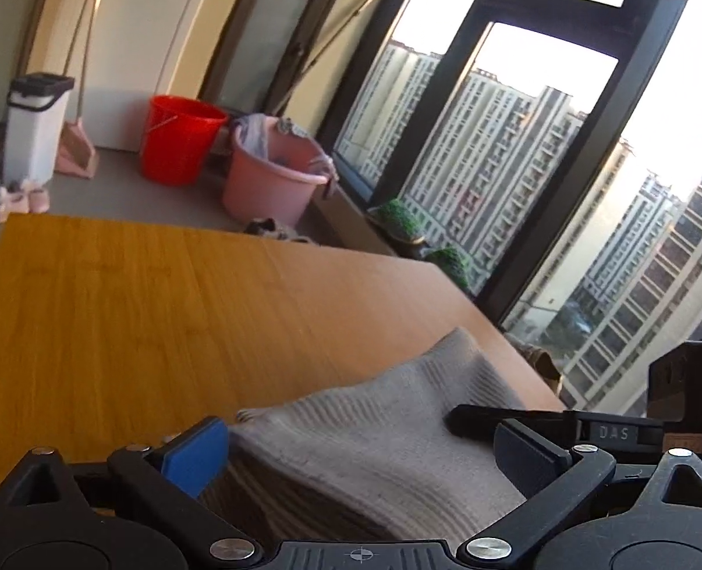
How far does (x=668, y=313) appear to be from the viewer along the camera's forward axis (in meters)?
0.84

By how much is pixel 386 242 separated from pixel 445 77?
2.160ft

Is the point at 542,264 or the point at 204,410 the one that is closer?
the point at 204,410

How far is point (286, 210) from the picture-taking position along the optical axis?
5.422 ft

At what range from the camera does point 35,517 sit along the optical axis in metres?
0.05

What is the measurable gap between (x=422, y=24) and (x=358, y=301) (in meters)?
1.73

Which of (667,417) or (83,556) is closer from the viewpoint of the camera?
(83,556)

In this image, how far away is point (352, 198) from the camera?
5.901ft

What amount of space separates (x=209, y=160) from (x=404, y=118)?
0.90 metres

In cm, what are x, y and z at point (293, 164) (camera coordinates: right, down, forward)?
(-25.5, -53.5, 186.9)

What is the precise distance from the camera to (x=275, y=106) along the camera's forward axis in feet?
6.42

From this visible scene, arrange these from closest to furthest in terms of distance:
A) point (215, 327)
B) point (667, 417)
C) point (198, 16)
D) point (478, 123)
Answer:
point (667, 417), point (215, 327), point (478, 123), point (198, 16)

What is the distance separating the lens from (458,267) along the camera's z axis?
1.27m

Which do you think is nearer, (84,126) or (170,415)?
(170,415)

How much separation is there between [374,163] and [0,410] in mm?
1830

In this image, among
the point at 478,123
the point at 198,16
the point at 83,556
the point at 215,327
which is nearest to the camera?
the point at 83,556

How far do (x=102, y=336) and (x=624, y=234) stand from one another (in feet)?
3.63

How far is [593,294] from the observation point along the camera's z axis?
100.6 centimetres

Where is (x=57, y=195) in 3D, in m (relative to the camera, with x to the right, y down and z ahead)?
(-1.033, -0.336, 1.265)

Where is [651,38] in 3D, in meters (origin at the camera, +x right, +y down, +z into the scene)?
(0.744, -0.638, 0.766)

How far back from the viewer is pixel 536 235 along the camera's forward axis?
3.506 feet

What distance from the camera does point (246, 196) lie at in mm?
1616

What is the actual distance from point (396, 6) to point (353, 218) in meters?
1.09
